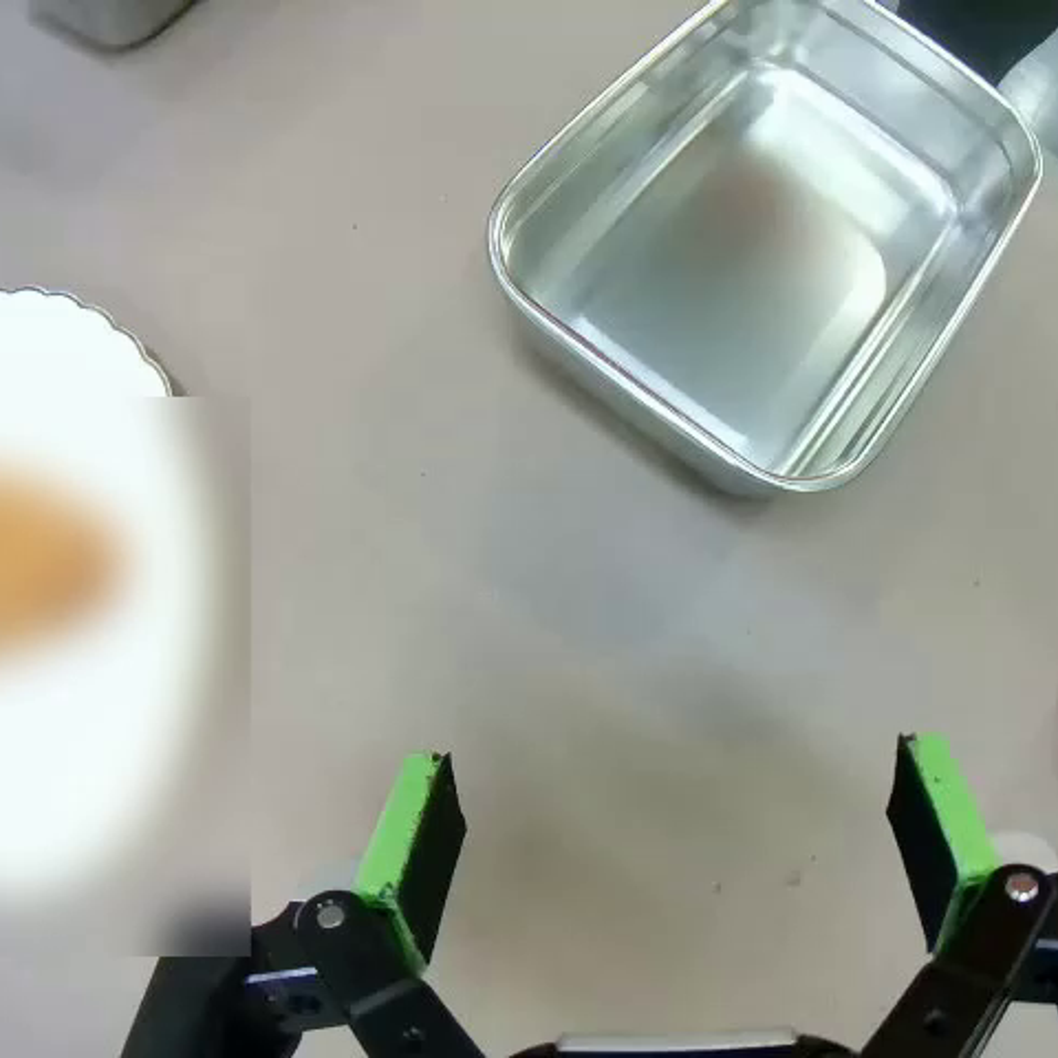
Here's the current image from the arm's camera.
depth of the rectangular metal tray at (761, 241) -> Approximately 0.275 m
